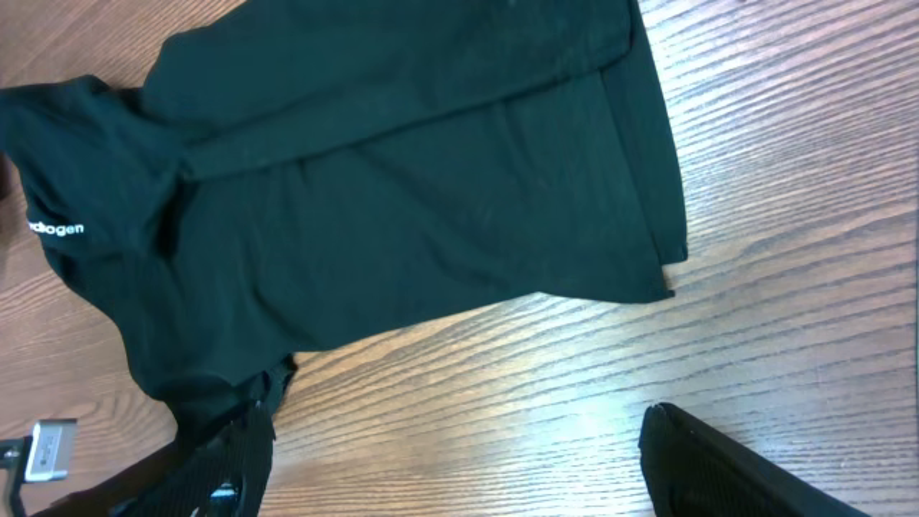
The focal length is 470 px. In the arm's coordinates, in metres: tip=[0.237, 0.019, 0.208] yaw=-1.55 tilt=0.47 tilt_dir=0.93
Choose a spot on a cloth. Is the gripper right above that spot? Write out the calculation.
Cloth: pixel (375, 165)
Spot straight below the gripper: (584, 266)
Error right in the image: about -0.153 m
Error up in the image: about 0.064 m
Image right, in the arm's axes = (cos(yaw), sin(yaw)) = (cos(-1.55), sin(-1.55)) = (0.021, -1.000)
Image up, in the arm's axes = (-sin(yaw), cos(yaw)) = (1.000, 0.021)
Move = error right * image right + error up * image up = -0.153 * (0.021, -1.000) + 0.064 * (1.000, 0.021) = (0.061, 0.154) m
New position = tip + move = (0.237, 0.019) + (0.061, 0.154) = (0.298, 0.173) m
Distance to move = sqrt(0.061^2 + 0.154^2) = 0.166 m
Lined up (within 0.02 m)? 0.166 >= 0.02, so no
